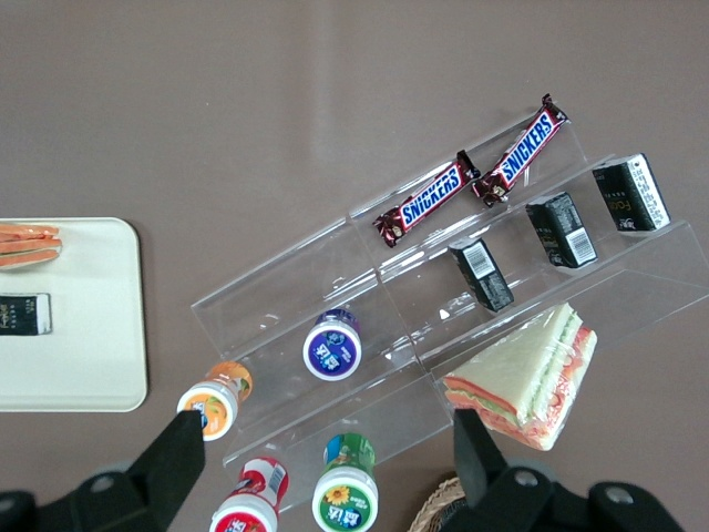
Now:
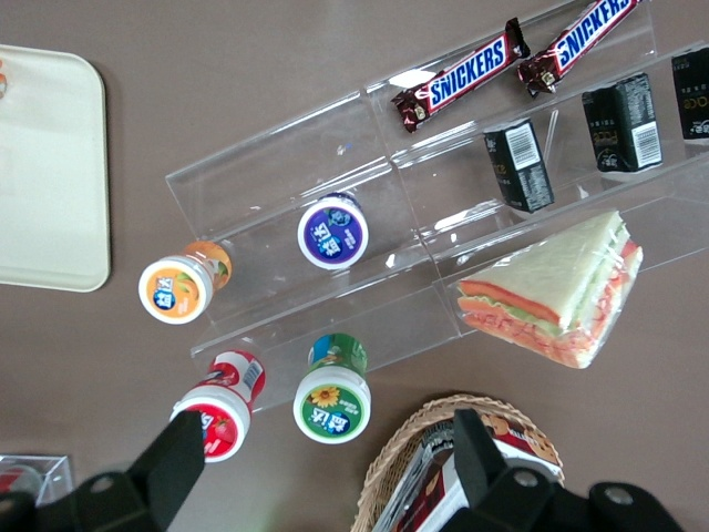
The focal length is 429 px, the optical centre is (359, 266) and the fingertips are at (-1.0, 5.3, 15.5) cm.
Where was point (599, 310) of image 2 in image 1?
[555, 396]
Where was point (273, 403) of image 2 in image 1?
[297, 502]
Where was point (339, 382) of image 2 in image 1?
[348, 482]
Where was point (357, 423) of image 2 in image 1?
[367, 517]
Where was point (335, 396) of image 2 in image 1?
[346, 494]
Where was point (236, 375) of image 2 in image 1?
[263, 481]
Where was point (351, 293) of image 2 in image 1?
[354, 397]
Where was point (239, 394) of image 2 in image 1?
[266, 499]
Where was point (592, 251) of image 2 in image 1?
[543, 346]
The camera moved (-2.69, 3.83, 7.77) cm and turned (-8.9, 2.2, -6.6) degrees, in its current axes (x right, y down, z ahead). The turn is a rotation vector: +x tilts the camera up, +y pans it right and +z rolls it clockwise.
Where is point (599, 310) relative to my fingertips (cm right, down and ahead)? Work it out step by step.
In image 1: (555, 396)
Lens distortion: small
With the camera's turn undone = (555, 396) rotated by (8.9, -2.2, 6.6) degrees = (517, 344)
Parallax in x = 517 - 599 = -82 px
Pixels from centre = 517 - 359 = 158 px
Depth = (focal length * move right - pixels from centre * move ahead) / parallax = (429 * (-2.69) - 158 * 7.77) / (-82) = (-1154.01 - 1227.66) / (-82) = -2381.67 / (-82) = 29.0 cm
Right of the camera ≈ 16.4 cm
Down from the camera ≈ 3.0 cm
Offset = (right, down, depth) - fingertips = (16.4, 3.0, 29.0) - (-1.0, 5.3, 15.5) = (17.4, -2.3, 13.5) cm
Between the fingers? no
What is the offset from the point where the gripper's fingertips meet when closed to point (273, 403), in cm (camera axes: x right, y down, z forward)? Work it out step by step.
In image 1: (297, 502)
Lens distortion: small, but the point shifts too little to triangulate reliably
Depth ≈ 40.1 cm
Right of the camera = (x - centre x) * depth / focal length = (273 - 359) * 40.1 / 429 = -8.0 cm
Down from the camera = (y - centre y) * depth / focal length = (403 - 266) * 40.1 / 429 = 12.8 cm
Offset = (right, down, depth) - fingertips = (-8.0, 12.8, 40.1) - (-1.0, 5.3, 15.5) = (-7.0, 7.5, 24.6) cm
Between the fingers? no
